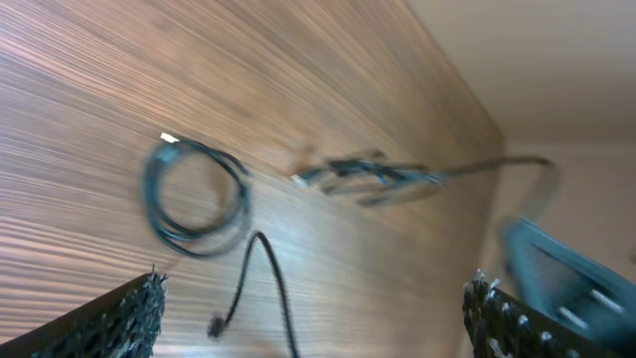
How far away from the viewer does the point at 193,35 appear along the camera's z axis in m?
0.34

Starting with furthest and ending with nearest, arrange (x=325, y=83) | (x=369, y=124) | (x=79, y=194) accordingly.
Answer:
(x=369, y=124) → (x=325, y=83) → (x=79, y=194)

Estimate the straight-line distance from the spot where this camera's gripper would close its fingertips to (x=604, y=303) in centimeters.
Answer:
21.0

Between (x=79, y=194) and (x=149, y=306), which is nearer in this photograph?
(x=149, y=306)

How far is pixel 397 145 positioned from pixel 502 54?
288mm

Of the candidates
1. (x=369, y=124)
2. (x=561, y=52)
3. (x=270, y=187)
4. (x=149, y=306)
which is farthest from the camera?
(x=561, y=52)

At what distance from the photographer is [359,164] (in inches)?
21.09

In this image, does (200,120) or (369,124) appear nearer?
(200,120)

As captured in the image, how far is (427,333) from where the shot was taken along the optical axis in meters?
0.75

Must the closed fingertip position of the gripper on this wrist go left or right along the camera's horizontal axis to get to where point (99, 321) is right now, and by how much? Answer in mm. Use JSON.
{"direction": "left", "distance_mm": 46}

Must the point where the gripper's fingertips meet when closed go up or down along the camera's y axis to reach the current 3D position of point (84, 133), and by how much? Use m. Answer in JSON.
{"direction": "up", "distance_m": 0.075}

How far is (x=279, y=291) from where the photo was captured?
448mm

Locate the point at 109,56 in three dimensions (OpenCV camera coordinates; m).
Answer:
(-0.192, -0.114, 0.293)

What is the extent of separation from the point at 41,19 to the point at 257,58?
0.664 feet

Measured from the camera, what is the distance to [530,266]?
0.701ft

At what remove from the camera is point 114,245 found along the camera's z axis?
1.016 ft

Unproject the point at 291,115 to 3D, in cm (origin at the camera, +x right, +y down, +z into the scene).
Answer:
(-3.7, -8.6, 43.5)

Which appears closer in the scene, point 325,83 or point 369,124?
point 325,83

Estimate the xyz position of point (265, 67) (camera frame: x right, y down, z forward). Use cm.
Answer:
(-6.6, -14.1, 40.2)

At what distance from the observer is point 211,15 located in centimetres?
35.1

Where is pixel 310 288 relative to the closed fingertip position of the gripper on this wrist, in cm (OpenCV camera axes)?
(-1.2, 13.1, 39.2)

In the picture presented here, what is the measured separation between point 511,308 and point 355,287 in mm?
507

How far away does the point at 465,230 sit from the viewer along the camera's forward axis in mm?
834

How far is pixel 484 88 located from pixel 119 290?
84.9 cm

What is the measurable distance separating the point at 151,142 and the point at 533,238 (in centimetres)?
34.0

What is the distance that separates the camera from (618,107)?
676 millimetres

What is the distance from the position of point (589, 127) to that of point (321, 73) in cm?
73.1
